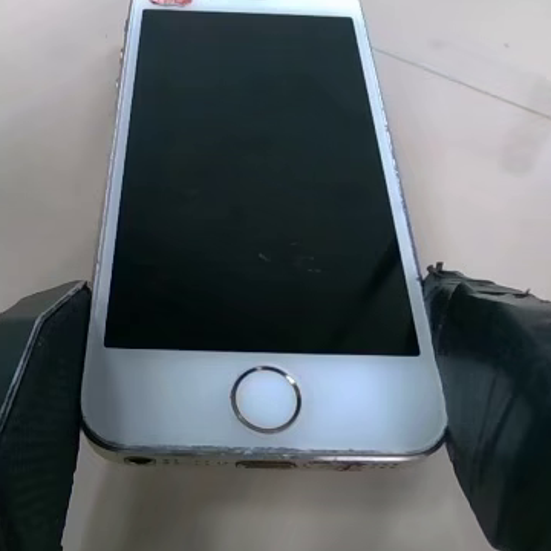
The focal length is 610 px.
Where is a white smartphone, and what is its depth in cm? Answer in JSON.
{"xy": [251, 190], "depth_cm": 11.4}
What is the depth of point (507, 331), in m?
0.074
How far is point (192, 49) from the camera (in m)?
0.138
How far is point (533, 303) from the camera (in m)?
0.078
